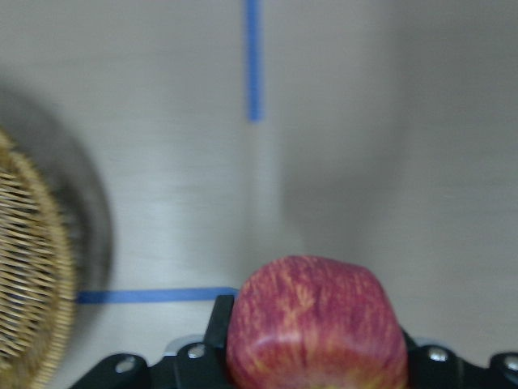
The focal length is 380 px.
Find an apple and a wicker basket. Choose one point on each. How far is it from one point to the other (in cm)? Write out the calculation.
Apple: pixel (313, 324), depth ≈ 10.9 cm
Wicker basket: pixel (36, 261), depth ≈ 25.8 cm
Difference across the image ≈ 17.0 cm
Depth difference = 25.8 − 10.9 = 14.9 cm
Distance = √(difference across the image² + depth difference²) = √(17.0² + 14.9²) = 22.6 cm
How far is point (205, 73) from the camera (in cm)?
24.3
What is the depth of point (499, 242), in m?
0.25
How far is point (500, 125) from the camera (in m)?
0.24
